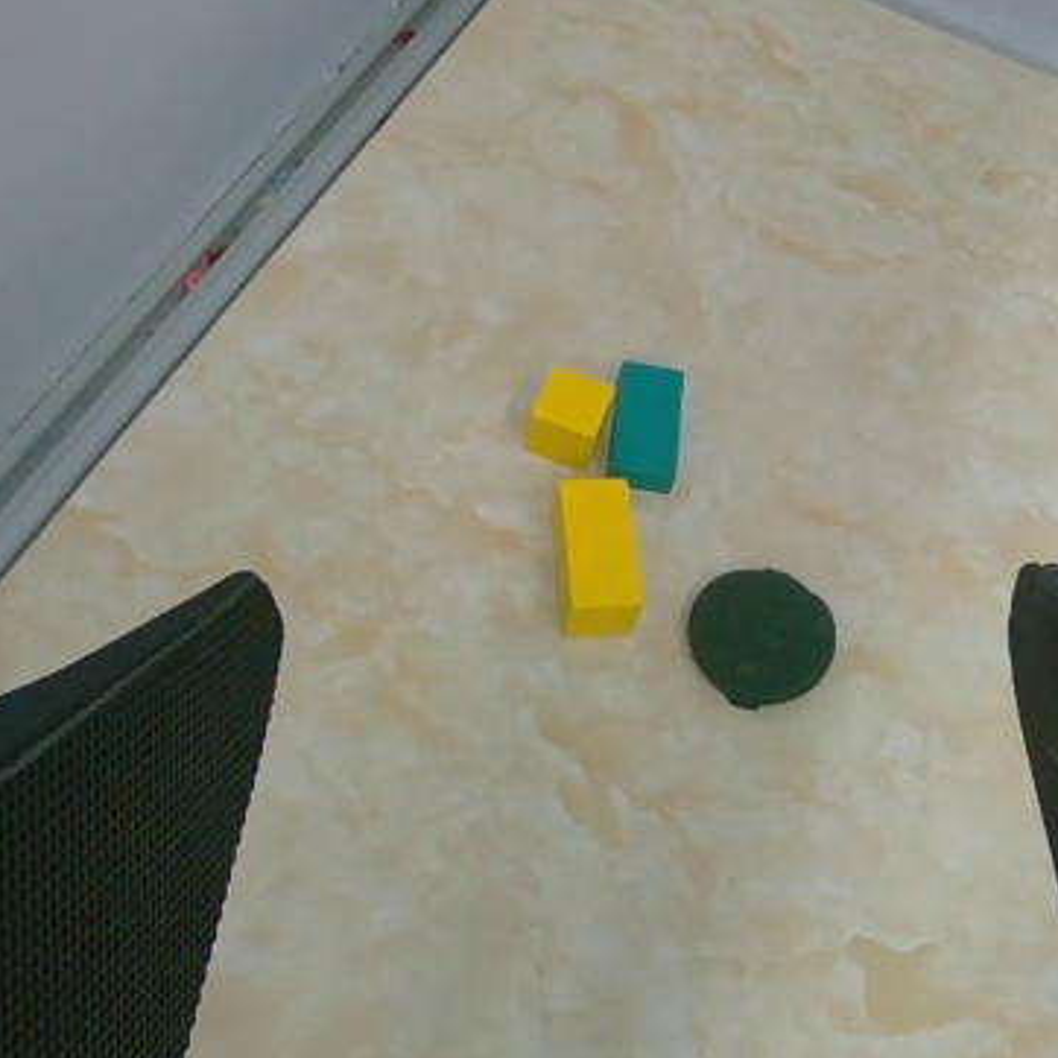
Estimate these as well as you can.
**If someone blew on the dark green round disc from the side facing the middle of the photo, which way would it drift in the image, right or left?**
right

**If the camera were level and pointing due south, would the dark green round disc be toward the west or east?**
west

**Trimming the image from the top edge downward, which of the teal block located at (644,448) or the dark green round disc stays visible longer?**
the dark green round disc

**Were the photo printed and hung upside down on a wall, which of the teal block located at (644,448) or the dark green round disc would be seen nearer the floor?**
the teal block

